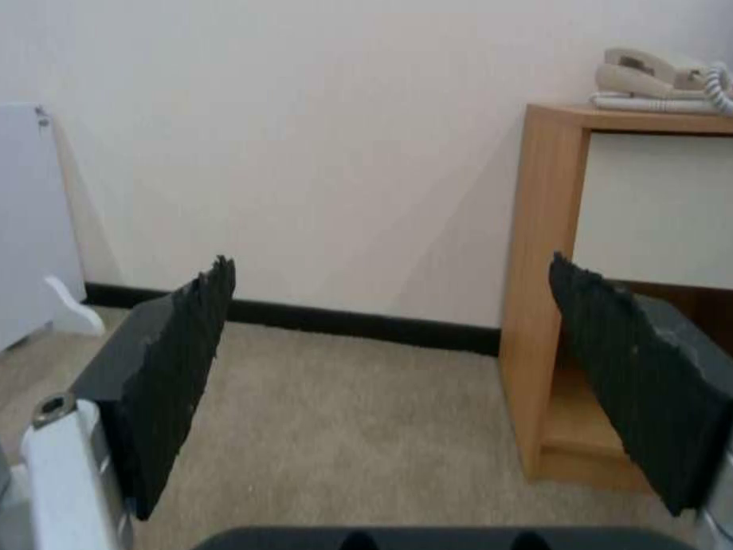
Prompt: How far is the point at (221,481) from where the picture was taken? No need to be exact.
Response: approx. 25 inches

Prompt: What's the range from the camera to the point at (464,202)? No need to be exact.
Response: approx. 33 inches

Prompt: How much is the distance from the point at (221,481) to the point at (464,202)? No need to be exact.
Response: approx. 24 inches

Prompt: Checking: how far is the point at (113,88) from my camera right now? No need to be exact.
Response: approx. 35 inches

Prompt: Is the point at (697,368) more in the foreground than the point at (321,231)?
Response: yes

